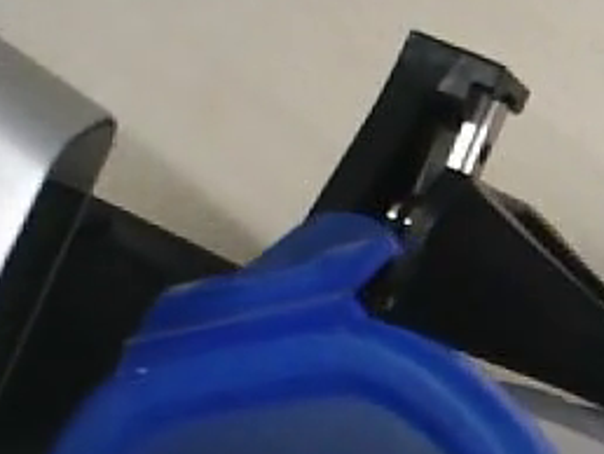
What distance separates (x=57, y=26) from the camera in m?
0.395

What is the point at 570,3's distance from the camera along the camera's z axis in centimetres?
29.1

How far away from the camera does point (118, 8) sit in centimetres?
38.1

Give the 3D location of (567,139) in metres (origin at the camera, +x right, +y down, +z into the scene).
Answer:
(0.067, -0.022, 0.288)

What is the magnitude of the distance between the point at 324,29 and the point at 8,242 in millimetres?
203

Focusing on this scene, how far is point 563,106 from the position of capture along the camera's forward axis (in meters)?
0.289

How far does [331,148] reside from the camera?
12.95 inches

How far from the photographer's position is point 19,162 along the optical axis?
0.145 m

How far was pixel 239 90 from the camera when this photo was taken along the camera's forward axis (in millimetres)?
349

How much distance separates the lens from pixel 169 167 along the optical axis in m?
0.363

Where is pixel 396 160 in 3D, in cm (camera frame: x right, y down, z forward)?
(1.5, -1.1, 18.2)

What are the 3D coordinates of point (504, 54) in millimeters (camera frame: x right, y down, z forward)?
(53, -45, 300)

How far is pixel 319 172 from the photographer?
0.331 m
